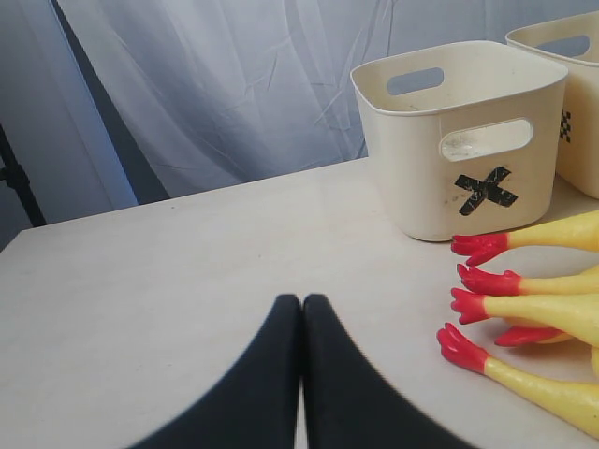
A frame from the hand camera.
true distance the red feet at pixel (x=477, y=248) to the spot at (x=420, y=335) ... 8.9 centimeters
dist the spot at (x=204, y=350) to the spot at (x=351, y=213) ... 24.3 centimeters
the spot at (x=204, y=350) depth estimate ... 40.5 centimeters
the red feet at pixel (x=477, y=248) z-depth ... 33.0 centimeters
